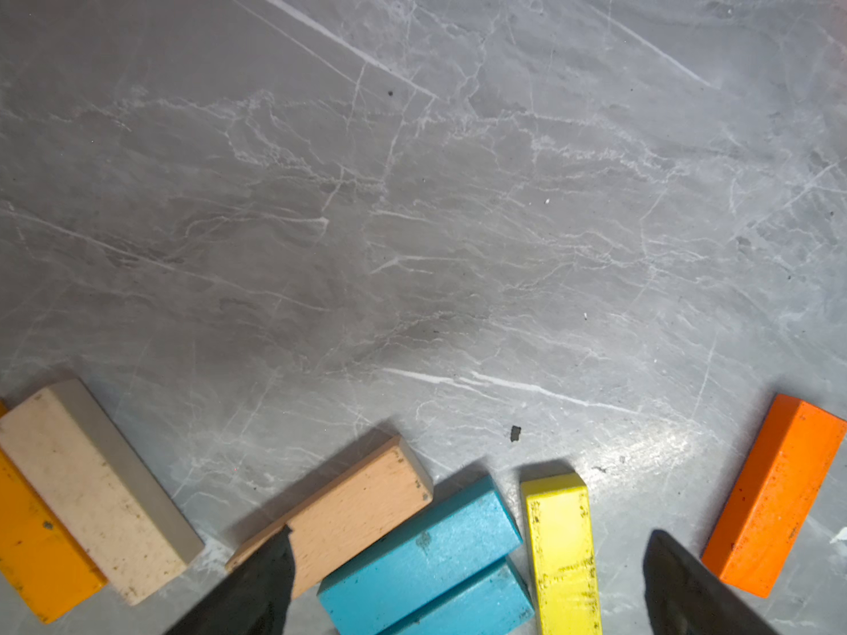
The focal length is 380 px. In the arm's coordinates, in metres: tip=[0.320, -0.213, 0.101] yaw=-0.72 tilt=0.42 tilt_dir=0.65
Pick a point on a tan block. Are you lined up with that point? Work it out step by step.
Tan block: pixel (351, 510)
Where the gripper would land: (456, 439)
Gap right in the picture ≈ -0.046 m
Gap up in the picture ≈ -0.023 m
Picture right, in the arm's axes = (cos(yaw), sin(yaw)) = (cos(-0.72), sin(-0.72)) = (0.752, -0.659)
Picture up, in the arm's axes = (-sin(yaw), cos(yaw)) = (0.659, 0.752)
Move = gap right · picture right + gap up · picture up = -0.046 · (0.752, -0.659) + (-0.023) · (0.659, 0.752) = (-0.050, 0.013) m
Goal = tip + move = (0.320, -0.213) + (-0.050, 0.013) = (0.270, -0.200) m
Distance to move = √((-0.050)² + 0.013²) = 0.052 m
Lined up (within 0.02 m)? 0.052 ≥ 0.02, so no
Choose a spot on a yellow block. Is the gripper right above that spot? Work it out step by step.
Yellow block: pixel (564, 574)
Where the gripper would land: (456, 439)
Gap right in the picture ≈ 0.049 m
Gap up in the picture ≈ -0.057 m
Picture right, in the arm's axes = (cos(yaw), sin(yaw)) = (cos(-0.72), sin(-0.72)) = (0.752, -0.659)
Picture up, in the arm's axes = (-sin(yaw), cos(yaw)) = (0.659, 0.752)
Move = gap right · picture right + gap up · picture up = 0.049 · (0.752, -0.659) + (-0.057) · (0.659, 0.752) = (-0.001, -0.075) m
Goal = tip + move = (0.320, -0.213) + (-0.001, -0.075) = (0.319, -0.288) m
Distance to move = √((-0.001)² + (-0.075)²) = 0.075 m
Lined up (within 0.02 m)? 0.075 ≥ 0.02, so no
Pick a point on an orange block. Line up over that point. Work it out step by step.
Orange block: pixel (775, 495)
Where the gripper would land: (456, 439)
Gap right in the picture ≈ 0.151 m
Gap up in the picture ≈ -0.027 m
Picture right, in the arm's axes = (cos(yaw), sin(yaw)) = (cos(-0.72), sin(-0.72)) = (0.752, -0.659)
Picture up, in the arm's axes = (-sin(yaw), cos(yaw)) = (0.659, 0.752)
Move = gap right · picture right + gap up · picture up = 0.151 · (0.752, -0.659) + (-0.027) · (0.659, 0.752) = (0.096, -0.120) m
Goal = tip + move = (0.320, -0.213) + (0.096, -0.120) = (0.416, -0.333) m
Distance to move = √(0.096² + (-0.120)²) = 0.154 m
Lined up before moving (within 0.02 m)? 0.154 ≥ 0.02, so no
